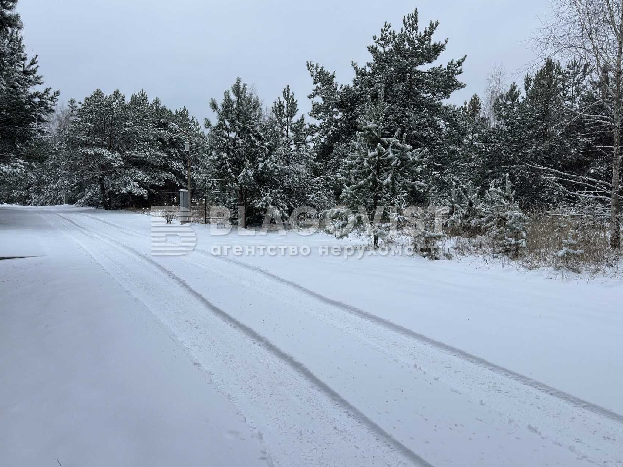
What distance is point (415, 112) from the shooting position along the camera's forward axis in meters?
15.5

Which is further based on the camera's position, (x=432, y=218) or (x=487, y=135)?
(x=487, y=135)

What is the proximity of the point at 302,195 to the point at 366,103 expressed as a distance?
5.86 meters

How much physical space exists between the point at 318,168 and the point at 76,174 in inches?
967

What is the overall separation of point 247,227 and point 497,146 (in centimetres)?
1220

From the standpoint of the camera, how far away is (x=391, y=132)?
50.4 feet

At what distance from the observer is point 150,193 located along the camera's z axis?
111 feet

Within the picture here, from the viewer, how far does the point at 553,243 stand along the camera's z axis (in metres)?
7.29

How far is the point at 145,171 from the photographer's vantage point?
31.4m

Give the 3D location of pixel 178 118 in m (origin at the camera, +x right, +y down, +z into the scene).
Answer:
(-13.33, -11.59, 33.27)

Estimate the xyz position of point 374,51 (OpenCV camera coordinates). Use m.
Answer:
(2.91, -8.43, 15.62)

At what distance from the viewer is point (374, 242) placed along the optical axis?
30.5 feet

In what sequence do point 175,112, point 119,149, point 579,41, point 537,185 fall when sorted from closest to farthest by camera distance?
point 579,41 < point 537,185 < point 119,149 < point 175,112

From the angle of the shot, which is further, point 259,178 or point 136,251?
point 259,178

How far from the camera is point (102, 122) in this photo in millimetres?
27840

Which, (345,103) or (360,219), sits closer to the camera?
(360,219)

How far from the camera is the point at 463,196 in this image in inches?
458

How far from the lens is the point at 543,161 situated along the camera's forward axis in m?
15.0

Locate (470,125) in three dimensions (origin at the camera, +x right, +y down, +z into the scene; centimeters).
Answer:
(779, -533, 1677)

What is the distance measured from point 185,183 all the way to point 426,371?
3480 cm

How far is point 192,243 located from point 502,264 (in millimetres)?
7942

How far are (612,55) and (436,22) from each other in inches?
373

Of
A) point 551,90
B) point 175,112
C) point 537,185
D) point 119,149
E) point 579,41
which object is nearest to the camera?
point 579,41
